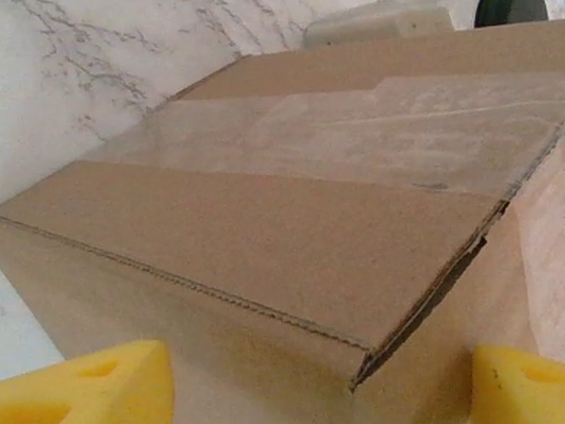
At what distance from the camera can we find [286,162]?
0.13 meters

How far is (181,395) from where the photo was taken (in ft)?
0.42

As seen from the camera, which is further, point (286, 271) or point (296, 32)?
point (296, 32)

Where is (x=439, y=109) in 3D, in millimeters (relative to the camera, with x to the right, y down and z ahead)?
(36, -24, 129)

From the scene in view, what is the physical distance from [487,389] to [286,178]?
6.4 cm

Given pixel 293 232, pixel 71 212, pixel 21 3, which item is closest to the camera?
pixel 293 232

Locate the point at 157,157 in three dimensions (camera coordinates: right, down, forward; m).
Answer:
(-0.038, -0.017, 0.174)

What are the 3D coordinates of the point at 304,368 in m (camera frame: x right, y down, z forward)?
(0.003, 0.022, 0.080)

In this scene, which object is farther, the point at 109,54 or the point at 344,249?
the point at 109,54

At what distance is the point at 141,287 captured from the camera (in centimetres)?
11.3

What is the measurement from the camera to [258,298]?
9.4cm

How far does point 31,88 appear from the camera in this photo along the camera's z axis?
0.640 feet

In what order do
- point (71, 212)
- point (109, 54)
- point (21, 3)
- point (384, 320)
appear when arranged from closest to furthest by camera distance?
point (384, 320) < point (71, 212) < point (21, 3) < point (109, 54)

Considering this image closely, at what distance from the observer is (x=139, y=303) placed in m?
0.12

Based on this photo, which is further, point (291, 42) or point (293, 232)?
point (291, 42)

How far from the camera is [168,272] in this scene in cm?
11.2

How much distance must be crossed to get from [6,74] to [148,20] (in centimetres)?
5.9

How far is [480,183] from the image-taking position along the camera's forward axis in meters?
0.10

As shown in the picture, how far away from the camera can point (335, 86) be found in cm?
17.0

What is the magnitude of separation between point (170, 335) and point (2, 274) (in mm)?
109

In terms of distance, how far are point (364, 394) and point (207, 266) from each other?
0.04 metres

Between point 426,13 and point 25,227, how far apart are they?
0.564 feet
